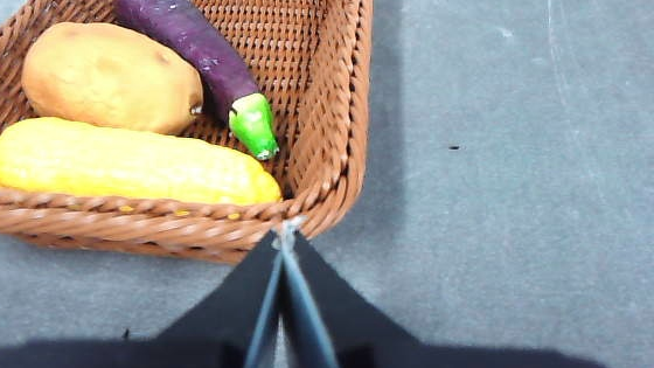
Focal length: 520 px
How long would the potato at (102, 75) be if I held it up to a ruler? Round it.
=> About 8 cm.
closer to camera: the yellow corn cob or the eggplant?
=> The yellow corn cob.
